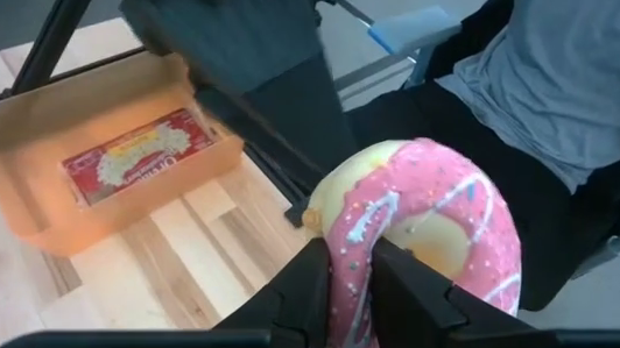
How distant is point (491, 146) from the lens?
77.2cm

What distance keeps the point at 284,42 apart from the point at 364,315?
80 millimetres

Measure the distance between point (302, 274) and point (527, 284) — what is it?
768mm

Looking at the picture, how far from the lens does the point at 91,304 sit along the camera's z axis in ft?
1.216

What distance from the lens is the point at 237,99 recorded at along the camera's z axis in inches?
4.45

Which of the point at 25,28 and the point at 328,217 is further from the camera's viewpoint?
the point at 25,28

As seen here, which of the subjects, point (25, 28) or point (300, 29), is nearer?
point (300, 29)

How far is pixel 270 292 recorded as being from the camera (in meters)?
0.070

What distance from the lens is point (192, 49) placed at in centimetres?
10.6

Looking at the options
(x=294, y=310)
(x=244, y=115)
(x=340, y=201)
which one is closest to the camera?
(x=294, y=310)

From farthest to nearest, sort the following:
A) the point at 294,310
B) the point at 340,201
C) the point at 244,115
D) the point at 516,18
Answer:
the point at 516,18 > the point at 244,115 > the point at 340,201 > the point at 294,310

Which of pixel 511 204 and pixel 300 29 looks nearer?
pixel 300 29

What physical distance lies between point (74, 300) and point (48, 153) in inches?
7.78

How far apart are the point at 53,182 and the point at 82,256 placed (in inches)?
4.26

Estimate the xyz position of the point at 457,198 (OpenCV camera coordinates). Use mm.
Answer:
(41, 7, 103)

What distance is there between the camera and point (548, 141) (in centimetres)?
74.9

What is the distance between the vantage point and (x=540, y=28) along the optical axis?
0.745 meters

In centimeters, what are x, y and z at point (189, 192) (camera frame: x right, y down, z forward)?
(-14.7, 2.3, 46.2)

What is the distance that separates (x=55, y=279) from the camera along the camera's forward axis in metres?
0.381

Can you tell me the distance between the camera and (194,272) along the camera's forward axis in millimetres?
402

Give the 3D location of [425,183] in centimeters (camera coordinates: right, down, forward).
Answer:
(3.1, 0.3, 10.2)

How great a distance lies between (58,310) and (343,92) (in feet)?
5.626

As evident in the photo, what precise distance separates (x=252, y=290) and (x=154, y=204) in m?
0.150
